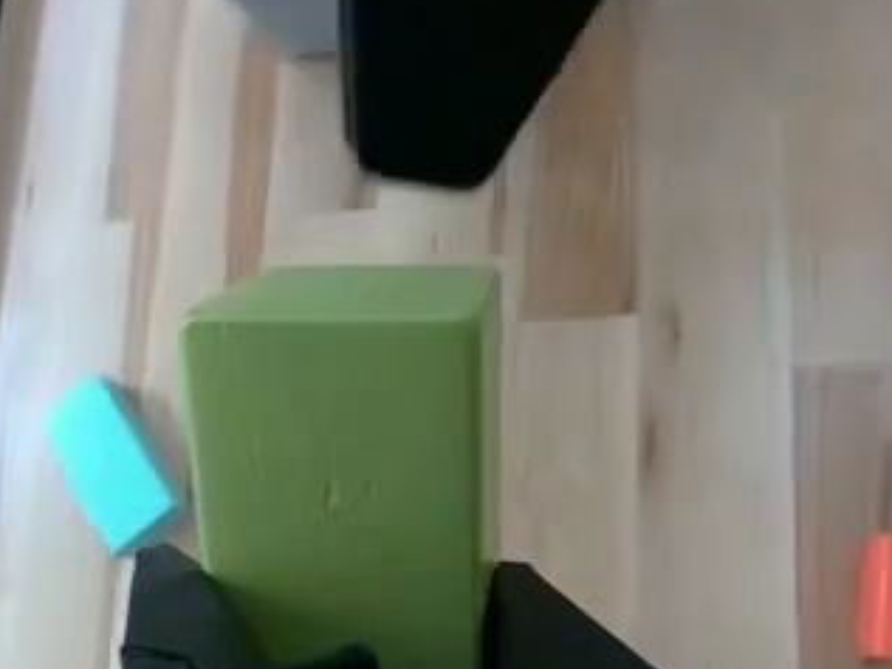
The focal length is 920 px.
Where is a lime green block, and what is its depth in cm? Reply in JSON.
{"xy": [340, 357], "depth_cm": 8.1}
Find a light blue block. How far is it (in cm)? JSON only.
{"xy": [119, 486], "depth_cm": 31.4}
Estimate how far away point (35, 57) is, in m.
0.387
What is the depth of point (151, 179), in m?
0.354
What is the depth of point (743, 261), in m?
0.275
